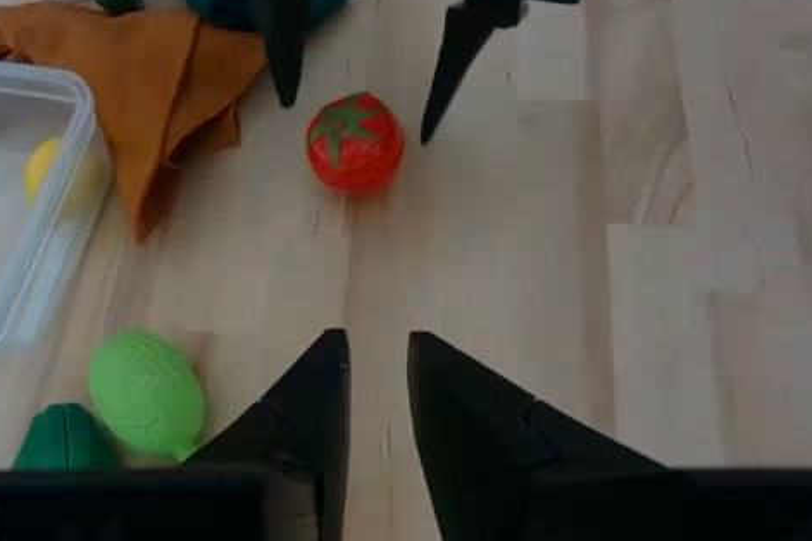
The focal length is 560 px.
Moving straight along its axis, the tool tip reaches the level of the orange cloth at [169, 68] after 25.2cm.
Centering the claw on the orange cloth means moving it 10.5cm to the left and 5.2cm up.
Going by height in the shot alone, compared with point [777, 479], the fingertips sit higher.
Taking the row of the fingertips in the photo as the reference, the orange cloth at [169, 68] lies above it.
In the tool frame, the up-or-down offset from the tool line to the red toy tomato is 1.9cm up.
